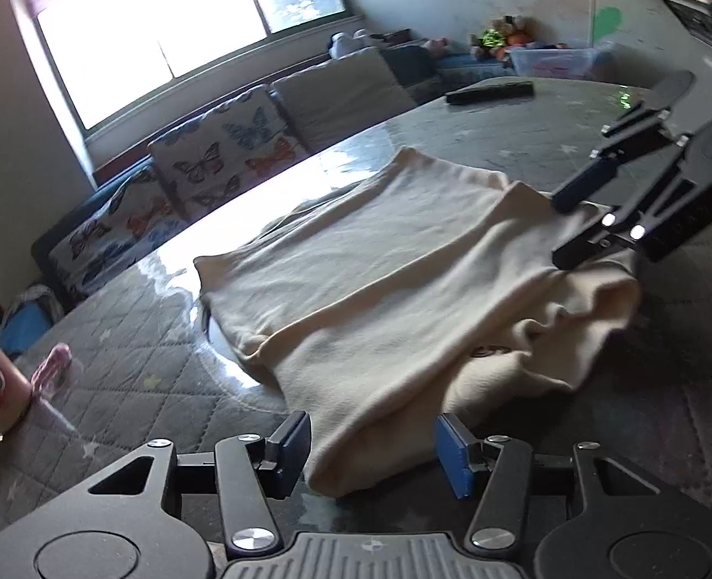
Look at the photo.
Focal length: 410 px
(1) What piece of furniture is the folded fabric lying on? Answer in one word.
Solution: Table
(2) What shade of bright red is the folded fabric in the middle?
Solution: It's beige, not bright red.
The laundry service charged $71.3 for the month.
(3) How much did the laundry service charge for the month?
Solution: The laundry service charged $71.3 for the month.
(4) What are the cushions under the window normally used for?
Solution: Leaning or resting on
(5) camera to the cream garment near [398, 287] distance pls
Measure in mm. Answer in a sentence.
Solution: The estimated depth of the cream garment near [398, 287] from the camera is 268 mm.
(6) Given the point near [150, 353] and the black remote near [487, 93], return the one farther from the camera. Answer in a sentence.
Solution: Of the point near [150, 353] and the black remote near [487, 93], the more remote from the camera is the black remote.
